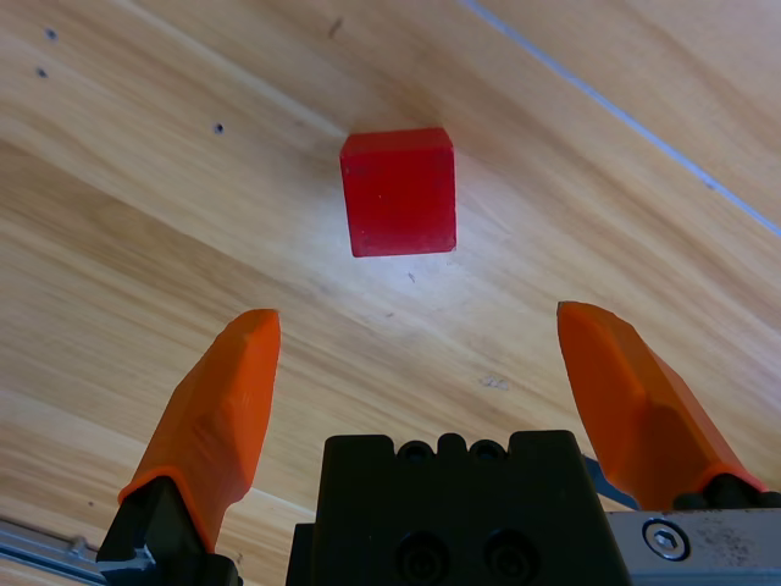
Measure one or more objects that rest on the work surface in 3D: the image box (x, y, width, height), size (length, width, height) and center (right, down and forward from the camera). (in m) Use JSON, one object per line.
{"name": "red cube", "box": [340, 128, 116, 128], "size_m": [0.041, 0.039, 0.042], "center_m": [0.004, -0.042, 0.192]}

